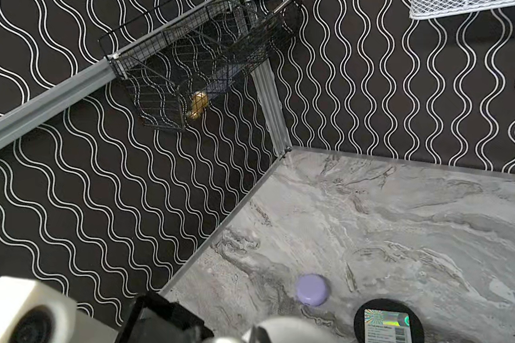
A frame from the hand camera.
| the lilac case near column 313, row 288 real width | 6 cm |
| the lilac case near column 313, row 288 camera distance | 49 cm |
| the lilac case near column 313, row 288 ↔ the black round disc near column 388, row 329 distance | 12 cm |
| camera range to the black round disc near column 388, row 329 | 40 cm |
